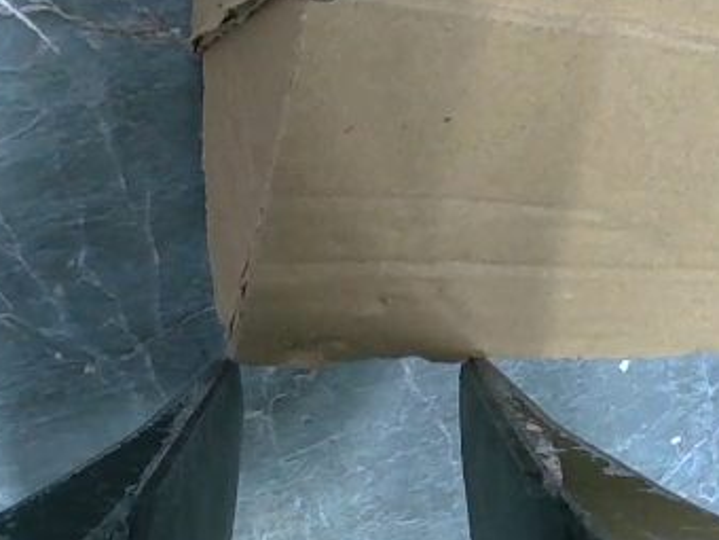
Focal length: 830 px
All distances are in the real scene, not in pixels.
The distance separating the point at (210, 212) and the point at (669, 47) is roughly 0.077 meters.
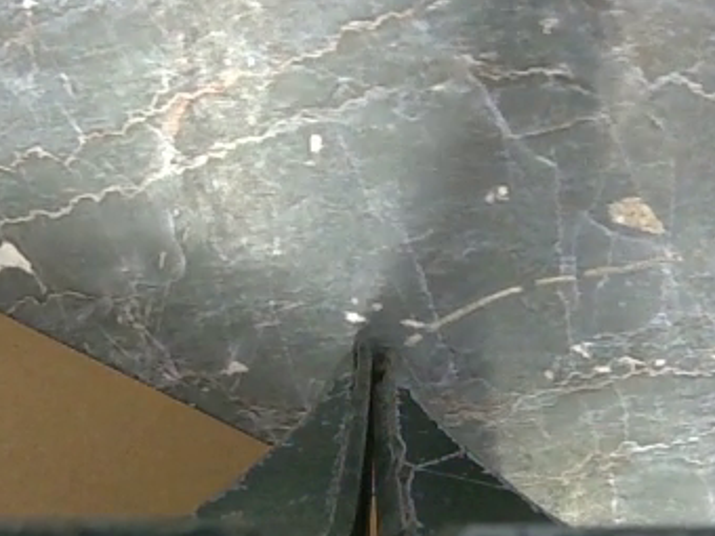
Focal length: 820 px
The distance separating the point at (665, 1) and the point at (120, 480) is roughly 0.113 meters.
